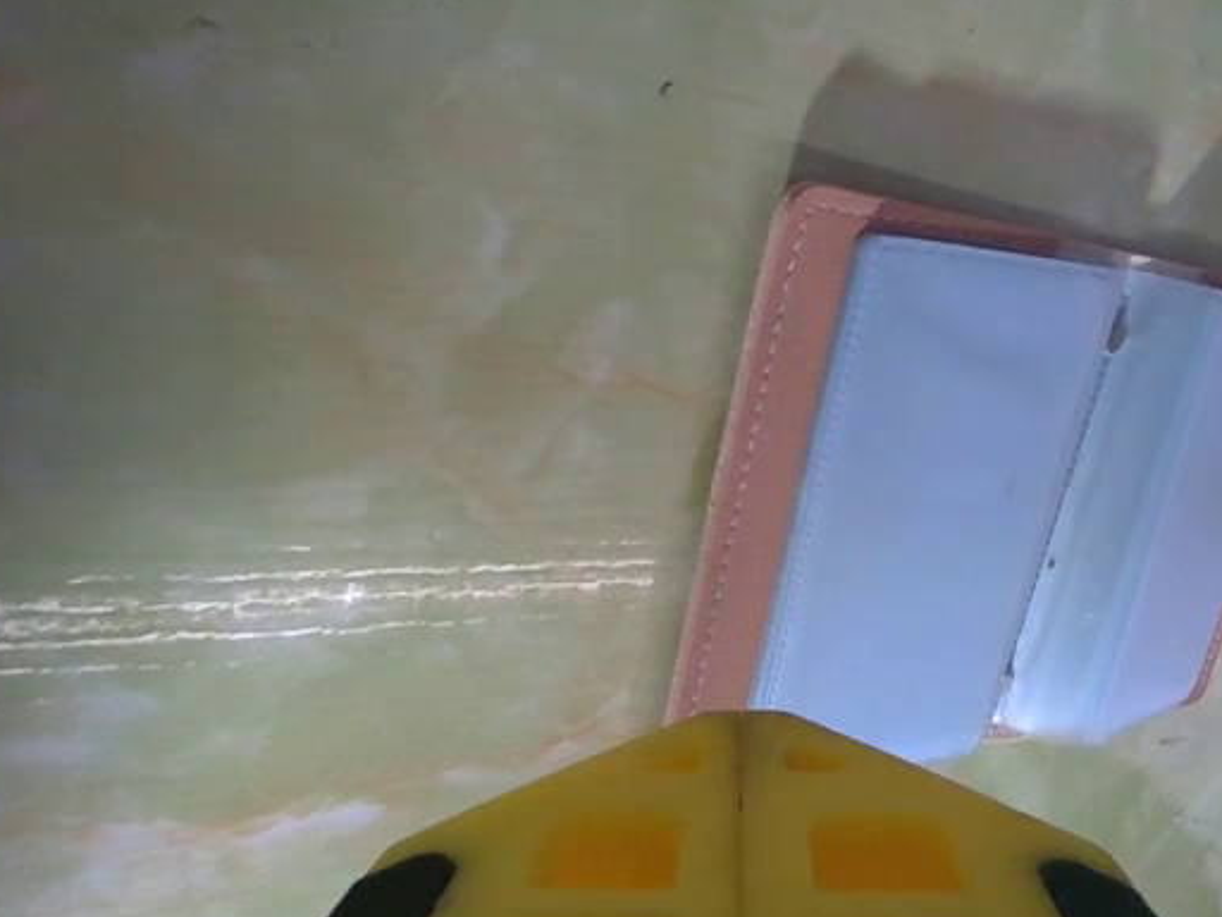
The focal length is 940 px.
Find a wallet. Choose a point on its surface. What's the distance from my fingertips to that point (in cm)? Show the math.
Where the fingertips would meet: at (741, 703), depth ~ 9.5 cm
Wallet: at (1008, 452), depth ~ 15.9 cm
Forward = object depth - fingertip depth = 15.9 - 9.5 = 6.4 cm
Right of the fingertips ~ 4.6 cm
Down from the fingertips ~ -2.3 cm
Distance = sqrt(forward**2 + right**2 + down**2) = sqrt(6.4**2 + 4.6**2 + (-2.3)**2) = 8.2 cm
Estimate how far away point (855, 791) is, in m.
0.074
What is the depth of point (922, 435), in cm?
14.8
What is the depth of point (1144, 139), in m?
0.167
